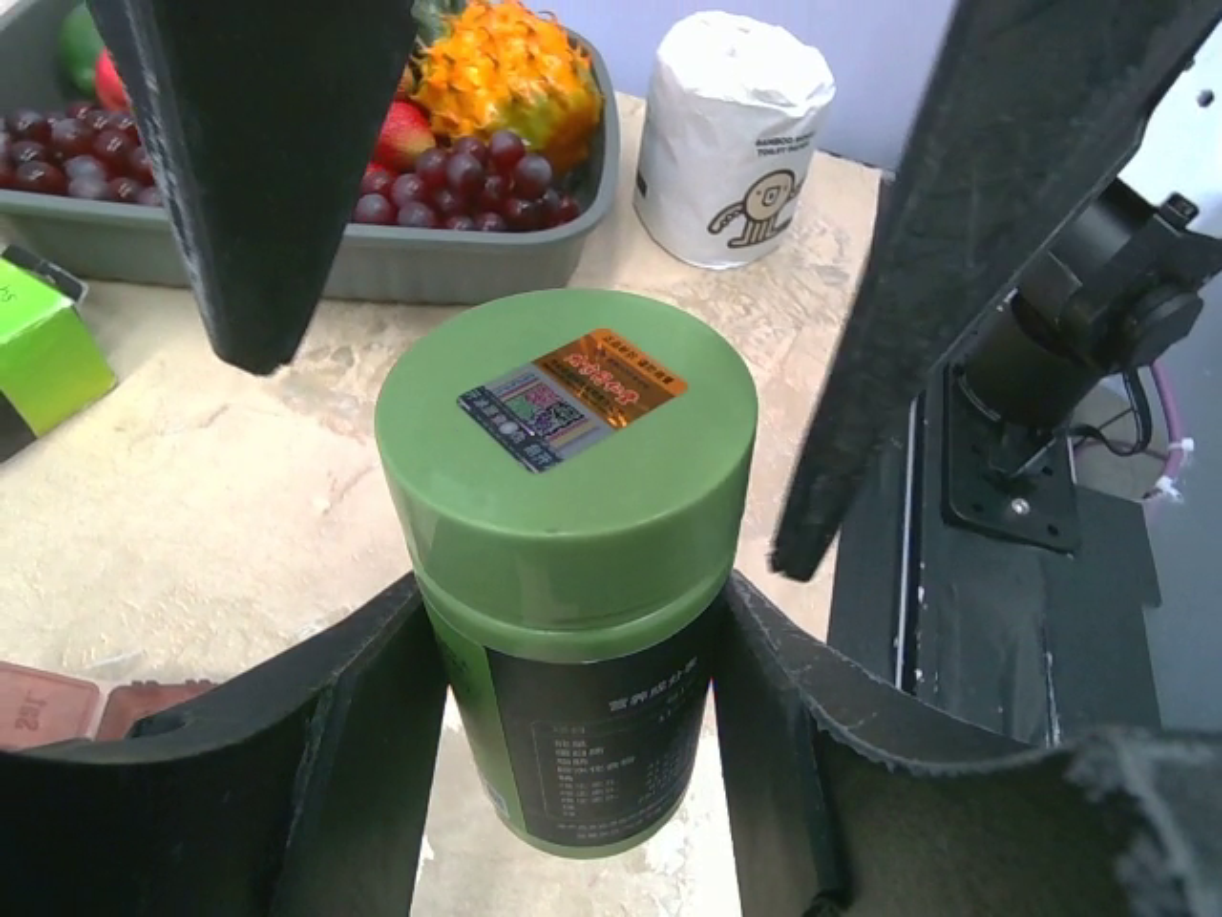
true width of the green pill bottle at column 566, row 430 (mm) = 44
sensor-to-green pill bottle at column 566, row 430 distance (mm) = 92
